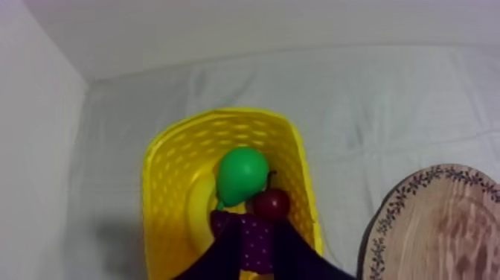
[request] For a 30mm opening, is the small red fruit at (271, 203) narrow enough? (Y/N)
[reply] N.
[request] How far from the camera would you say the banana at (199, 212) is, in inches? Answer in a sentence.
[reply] The distance from the camera to the banana at (199, 212) is 15.4in.
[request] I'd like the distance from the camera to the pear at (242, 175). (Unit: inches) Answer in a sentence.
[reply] The distance between the lens and the pear at (242, 175) is 14.6in.
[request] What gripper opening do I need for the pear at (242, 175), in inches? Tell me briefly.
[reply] The pear at (242, 175) has a width of 2.7in.
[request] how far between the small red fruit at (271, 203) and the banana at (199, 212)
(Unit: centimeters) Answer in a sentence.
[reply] Measured point to point, the small red fruit at (271, 203) and the banana at (199, 212) are 10.4cm apart.
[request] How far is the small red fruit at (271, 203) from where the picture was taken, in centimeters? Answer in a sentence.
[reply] The distance between the lens and the small red fruit at (271, 203) is 36.1cm.
